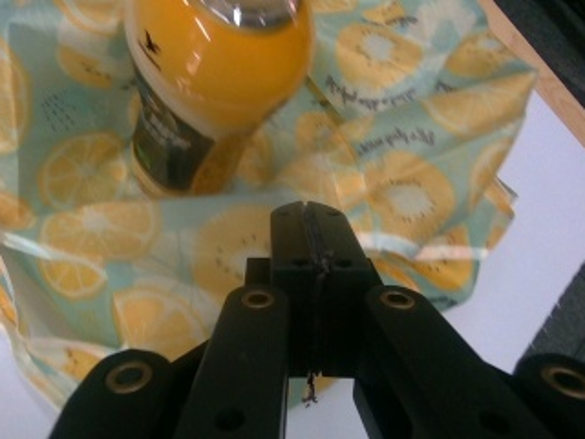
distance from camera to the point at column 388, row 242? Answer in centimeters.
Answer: 17.4
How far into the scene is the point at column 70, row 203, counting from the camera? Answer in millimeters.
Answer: 194
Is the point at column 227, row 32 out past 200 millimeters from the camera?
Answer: Nope.
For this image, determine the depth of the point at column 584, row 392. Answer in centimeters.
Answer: 5.7
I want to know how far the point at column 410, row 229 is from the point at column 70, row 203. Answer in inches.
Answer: 6.5
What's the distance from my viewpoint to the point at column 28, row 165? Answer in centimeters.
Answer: 16.6
